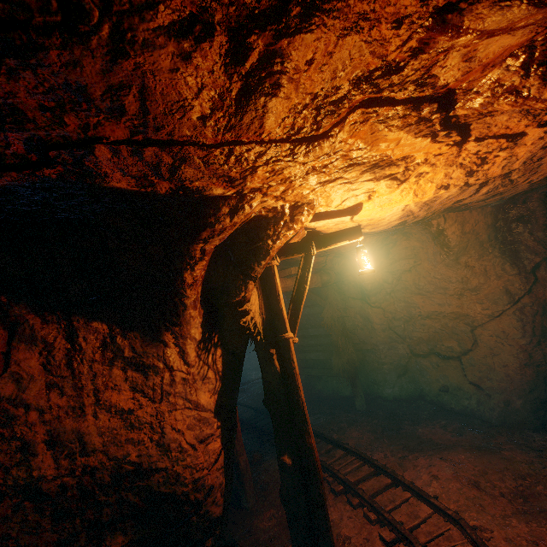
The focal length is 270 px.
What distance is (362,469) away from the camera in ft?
16.8

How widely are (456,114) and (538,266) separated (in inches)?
215

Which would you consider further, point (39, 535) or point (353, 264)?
point (353, 264)

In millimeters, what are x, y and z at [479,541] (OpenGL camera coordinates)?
(2475, -3226, -3293)

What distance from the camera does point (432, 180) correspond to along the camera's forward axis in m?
3.19

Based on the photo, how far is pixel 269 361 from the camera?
3.68 metres

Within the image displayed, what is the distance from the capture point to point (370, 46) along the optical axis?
1240 millimetres

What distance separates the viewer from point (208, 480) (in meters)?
3.28

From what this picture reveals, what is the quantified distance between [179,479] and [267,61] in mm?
3791

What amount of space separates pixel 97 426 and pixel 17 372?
0.85 m

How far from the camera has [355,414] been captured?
24.9 ft

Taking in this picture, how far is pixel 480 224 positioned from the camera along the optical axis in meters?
5.87

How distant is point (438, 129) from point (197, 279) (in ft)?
8.60

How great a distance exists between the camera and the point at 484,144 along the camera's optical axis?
2621 mm

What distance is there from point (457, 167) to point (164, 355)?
12.7 feet

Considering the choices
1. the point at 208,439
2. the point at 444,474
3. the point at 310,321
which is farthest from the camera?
the point at 310,321

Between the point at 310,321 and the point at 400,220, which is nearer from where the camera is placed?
the point at 400,220

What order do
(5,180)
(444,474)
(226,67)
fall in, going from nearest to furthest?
1. (226,67)
2. (5,180)
3. (444,474)

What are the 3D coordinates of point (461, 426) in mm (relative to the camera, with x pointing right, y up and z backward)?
(4140, -3385, -6035)

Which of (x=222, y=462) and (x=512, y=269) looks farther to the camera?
(x=512, y=269)

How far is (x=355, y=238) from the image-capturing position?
3789 mm

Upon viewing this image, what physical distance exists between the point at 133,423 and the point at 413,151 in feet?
12.6

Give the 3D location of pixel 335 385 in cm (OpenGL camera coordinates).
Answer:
(206, -374, -911)
